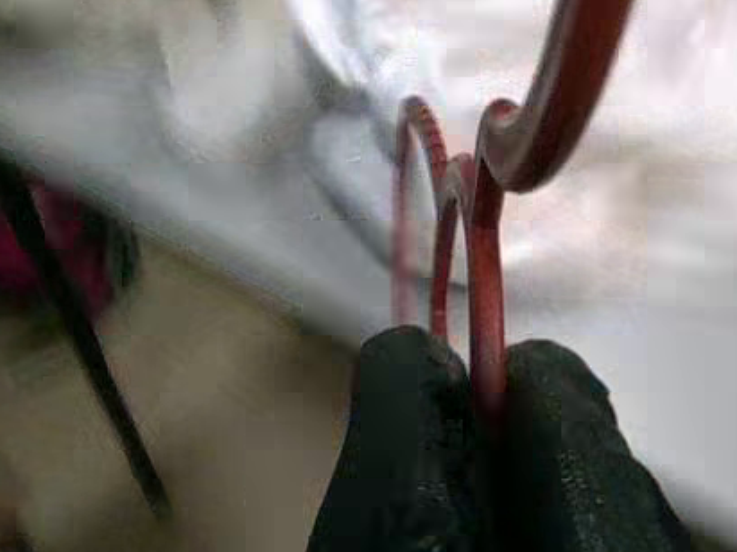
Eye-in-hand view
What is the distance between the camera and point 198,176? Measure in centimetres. 37.7 centimetres.
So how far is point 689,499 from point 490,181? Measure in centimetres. 17.9 centimetres.
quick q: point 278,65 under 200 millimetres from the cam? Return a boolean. False
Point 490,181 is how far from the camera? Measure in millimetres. 84 millimetres.
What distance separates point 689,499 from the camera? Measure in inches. 8.6 inches.
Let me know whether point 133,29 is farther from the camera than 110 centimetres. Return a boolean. False
